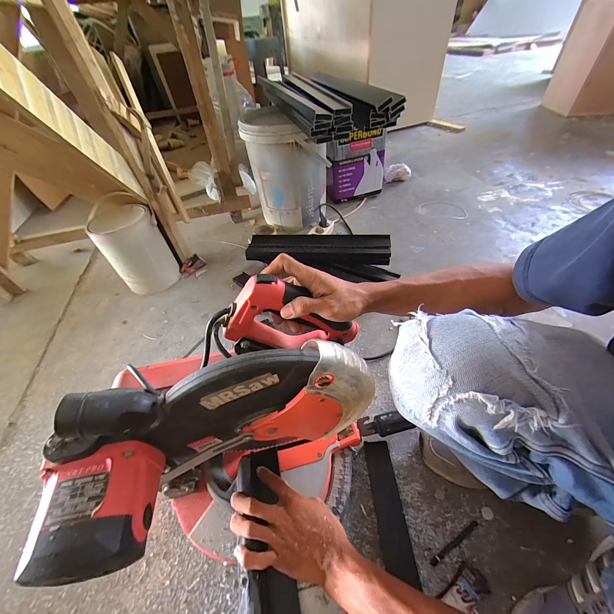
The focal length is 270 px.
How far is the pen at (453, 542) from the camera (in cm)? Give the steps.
Opposite edges: (431, 565), (477, 522)
Physical size across the view ≈ 10.1 cm
Size in the image = √((477 − 431)² + (565 − 522)²) = 63 px
Depth = focal length × physical size / size in the image = 270 × 10.1 / 63 = 43.3 cm
